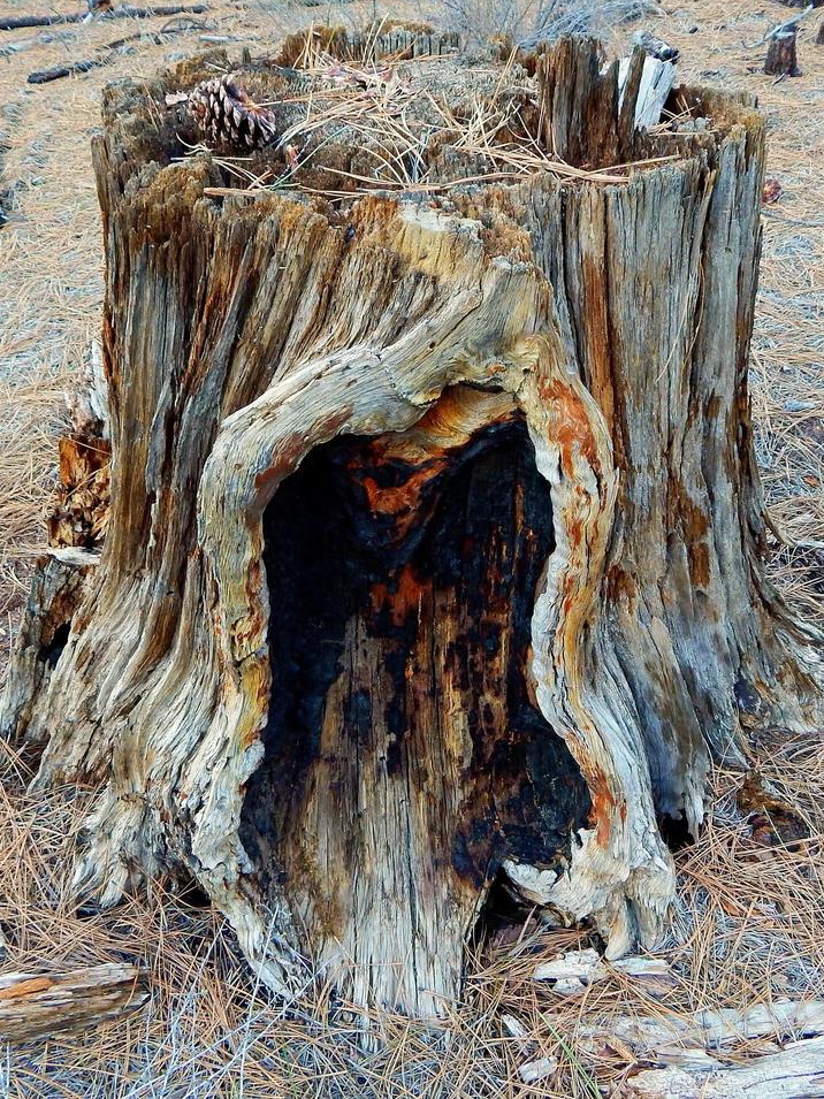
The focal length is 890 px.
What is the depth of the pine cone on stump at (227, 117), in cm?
195.4
